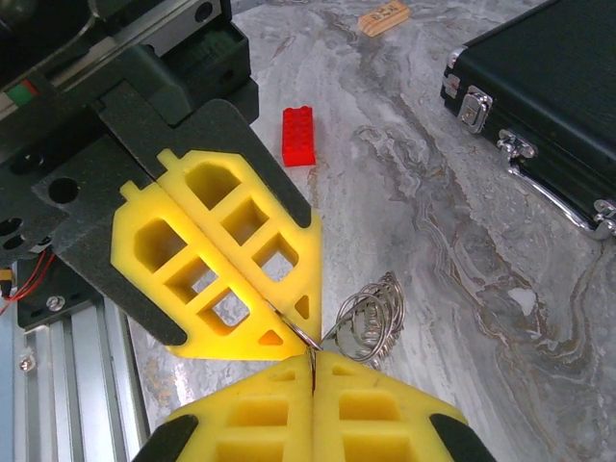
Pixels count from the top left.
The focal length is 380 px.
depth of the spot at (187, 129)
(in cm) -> That's 9 centimetres.
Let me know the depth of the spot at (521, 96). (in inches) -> 12 inches or so.
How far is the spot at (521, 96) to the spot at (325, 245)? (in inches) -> The distance is about 8 inches.
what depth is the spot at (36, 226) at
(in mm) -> Maybe 99 millimetres.
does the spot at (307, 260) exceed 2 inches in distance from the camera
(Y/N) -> Y
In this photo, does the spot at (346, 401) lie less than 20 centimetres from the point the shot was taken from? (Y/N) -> Y
